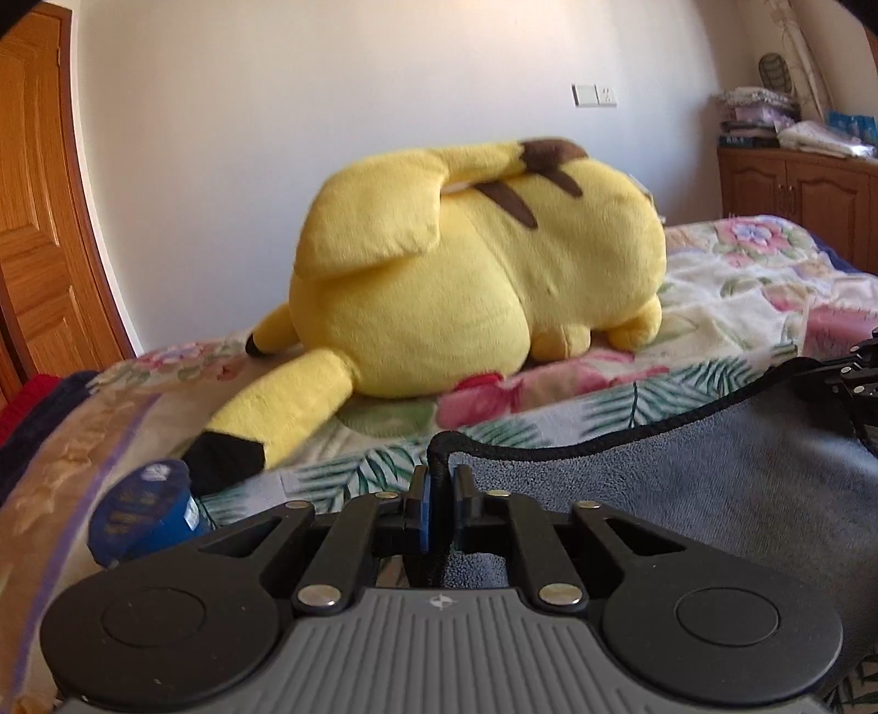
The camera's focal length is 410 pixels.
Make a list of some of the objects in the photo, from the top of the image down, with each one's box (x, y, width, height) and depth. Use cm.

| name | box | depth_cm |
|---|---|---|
| white wall switch | [572, 85, 27, 22] | 113.7 |
| white wall switch | [596, 85, 21, 22] | 113.3 |
| yellow plush toy | [184, 139, 482, 354] | 31.6 |
| wooden door | [720, 150, 66, 67] | 111.6 |
| blue package | [88, 459, 124, 108] | 15.1 |

